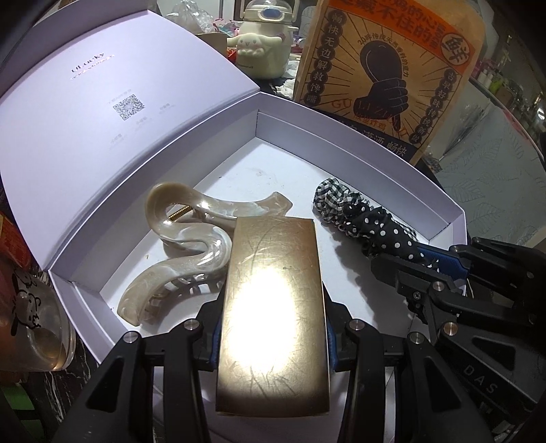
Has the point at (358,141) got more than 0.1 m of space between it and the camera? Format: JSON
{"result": true}
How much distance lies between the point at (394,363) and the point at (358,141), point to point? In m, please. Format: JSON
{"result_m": 0.160}
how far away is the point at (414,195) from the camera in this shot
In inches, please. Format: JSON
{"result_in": 6.0}
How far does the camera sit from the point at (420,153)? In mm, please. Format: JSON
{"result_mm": 176}
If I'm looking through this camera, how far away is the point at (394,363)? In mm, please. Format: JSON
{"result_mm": 60}
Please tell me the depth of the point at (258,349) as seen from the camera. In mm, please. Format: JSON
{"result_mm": 71}
